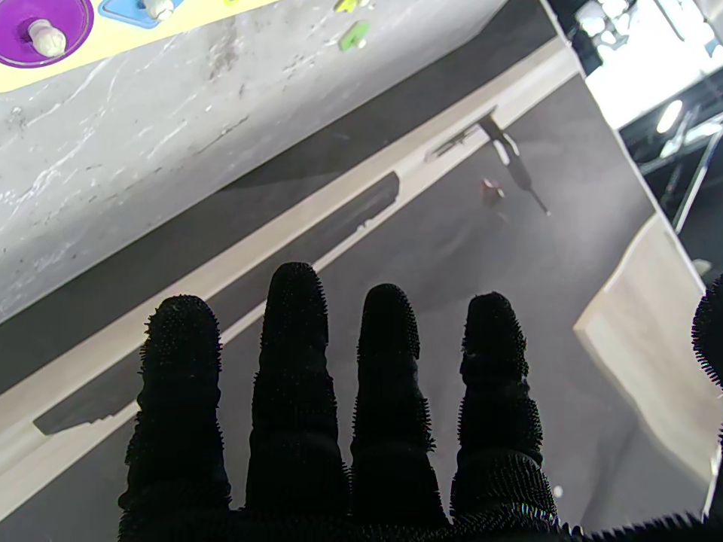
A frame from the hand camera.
Tell me the distance from the viewpoint to the spot at x=593, y=132.
A. 0.481 m
B. 0.995 m
B.
how far away is the spot at x=132, y=126 from the camera in this shot
A. 0.033 m
B. 0.070 m
C. 0.319 m
D. 0.149 m
C.
Verify: the spot at x=674, y=164 has smaller depth from the camera than the spot at x=290, y=156.
A. No
B. Yes
A.
How far from the camera would you say the spot at x=93, y=367 is?
A. 0.290 m
B. 0.477 m
C. 0.176 m
D. 0.786 m
B.
How far does the camera sit from the spot at x=662, y=316?
A. 0.964 m
B. 1.837 m
C. 0.506 m
A.
Please tell me the depth of the spot at x=647, y=193 as seen from the camera.
A. 1.608 m
B. 1.040 m
C. 2.485 m
D. 0.673 m
B.
